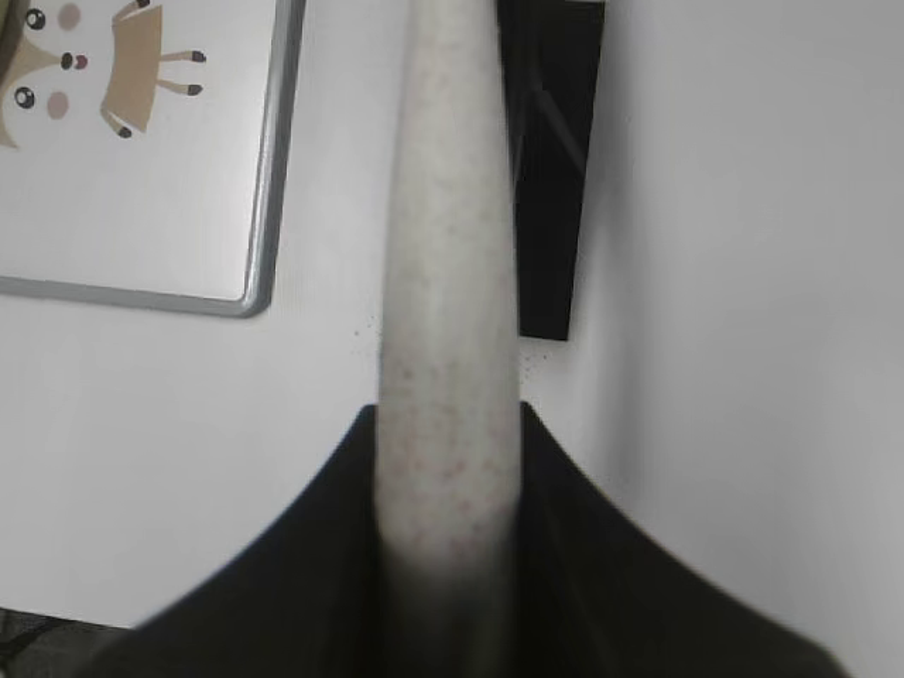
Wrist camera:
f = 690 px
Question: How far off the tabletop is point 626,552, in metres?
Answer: Measured up from the tabletop, point 626,552 is at 0.244 m.

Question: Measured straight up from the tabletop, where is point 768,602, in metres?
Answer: Measured up from the tabletop, point 768,602 is at 0.000 m.

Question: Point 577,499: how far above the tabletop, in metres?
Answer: Measured up from the tabletop, point 577,499 is at 0.232 m.

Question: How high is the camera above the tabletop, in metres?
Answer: The camera is 0.320 m above the tabletop.

